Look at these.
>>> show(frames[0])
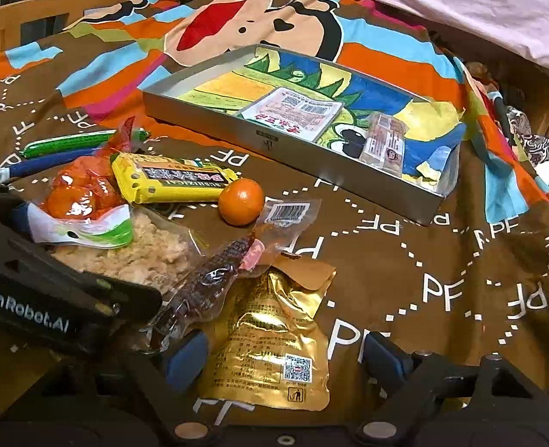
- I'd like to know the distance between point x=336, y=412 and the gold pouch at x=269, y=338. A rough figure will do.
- 5 centimeters.
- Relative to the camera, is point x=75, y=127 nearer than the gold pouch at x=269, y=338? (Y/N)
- N.
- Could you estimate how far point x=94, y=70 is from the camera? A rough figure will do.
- 37 centimeters.
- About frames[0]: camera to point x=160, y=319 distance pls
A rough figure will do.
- 15 centimeters.
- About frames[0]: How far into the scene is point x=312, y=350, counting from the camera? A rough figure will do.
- 14 centimeters.
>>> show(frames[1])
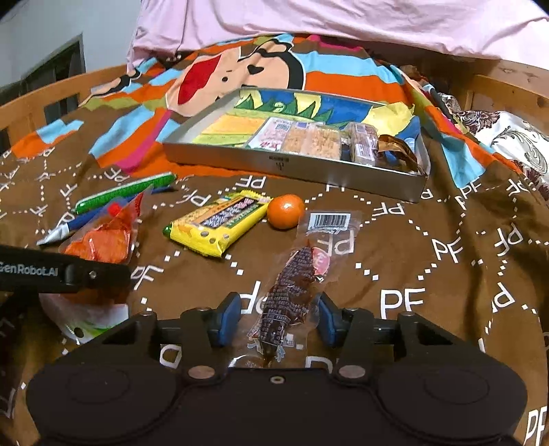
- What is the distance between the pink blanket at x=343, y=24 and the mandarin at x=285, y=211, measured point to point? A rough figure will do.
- 64 centimeters.
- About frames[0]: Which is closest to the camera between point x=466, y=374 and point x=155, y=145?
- Point x=466, y=374.
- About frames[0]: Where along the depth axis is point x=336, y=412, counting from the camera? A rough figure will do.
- 12 centimeters.
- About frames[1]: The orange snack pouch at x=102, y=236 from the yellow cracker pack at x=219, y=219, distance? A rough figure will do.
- 10 centimeters.
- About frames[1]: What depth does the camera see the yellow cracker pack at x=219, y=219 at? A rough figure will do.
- 20 centimeters.
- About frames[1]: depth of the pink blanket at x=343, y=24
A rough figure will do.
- 49 centimeters.
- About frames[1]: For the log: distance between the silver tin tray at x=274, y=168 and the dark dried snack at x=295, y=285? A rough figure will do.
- 19 centimeters.
